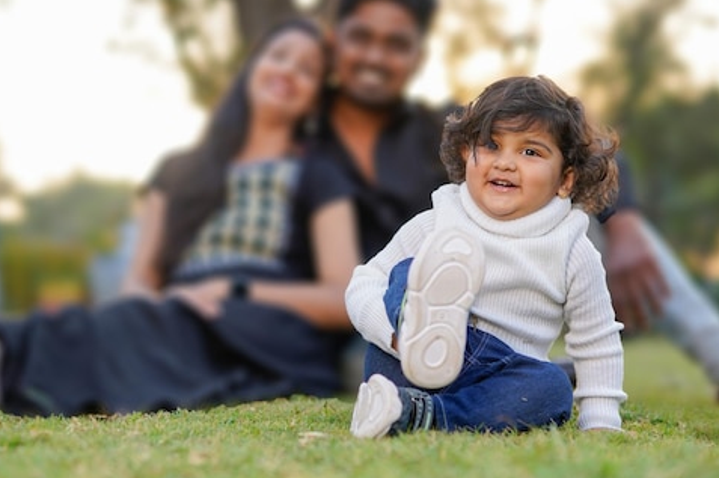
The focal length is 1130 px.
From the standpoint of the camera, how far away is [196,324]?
184 inches

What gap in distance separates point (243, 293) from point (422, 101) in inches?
53.4

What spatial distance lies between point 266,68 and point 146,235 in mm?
980

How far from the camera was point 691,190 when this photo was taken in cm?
3009

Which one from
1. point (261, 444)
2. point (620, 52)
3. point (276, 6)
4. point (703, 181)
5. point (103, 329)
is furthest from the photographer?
point (703, 181)

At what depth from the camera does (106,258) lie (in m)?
14.1

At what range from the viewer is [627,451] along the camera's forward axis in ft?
6.86

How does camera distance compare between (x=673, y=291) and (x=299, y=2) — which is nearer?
(x=673, y=291)

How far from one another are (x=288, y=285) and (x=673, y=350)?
829 cm

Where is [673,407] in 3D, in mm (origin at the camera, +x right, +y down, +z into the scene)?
(899, 484, 3257)

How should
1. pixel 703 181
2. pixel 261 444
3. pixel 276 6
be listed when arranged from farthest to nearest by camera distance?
pixel 703 181 → pixel 276 6 → pixel 261 444

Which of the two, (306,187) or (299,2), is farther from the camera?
(299,2)

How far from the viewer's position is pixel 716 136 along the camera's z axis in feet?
87.4

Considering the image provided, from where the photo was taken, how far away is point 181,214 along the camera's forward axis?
5.07 meters

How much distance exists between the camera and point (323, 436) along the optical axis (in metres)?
2.27

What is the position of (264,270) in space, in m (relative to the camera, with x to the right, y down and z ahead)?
(-0.41, 0.14, 4.92)

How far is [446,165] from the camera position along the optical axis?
2.64m

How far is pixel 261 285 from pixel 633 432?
250cm

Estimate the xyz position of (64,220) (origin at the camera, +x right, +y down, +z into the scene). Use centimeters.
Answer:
(-890, -54, 3391)

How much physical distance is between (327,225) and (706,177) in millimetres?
26056

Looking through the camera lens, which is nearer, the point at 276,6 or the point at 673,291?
the point at 673,291

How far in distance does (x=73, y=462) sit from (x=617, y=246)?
300cm

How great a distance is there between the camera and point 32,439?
7.14ft
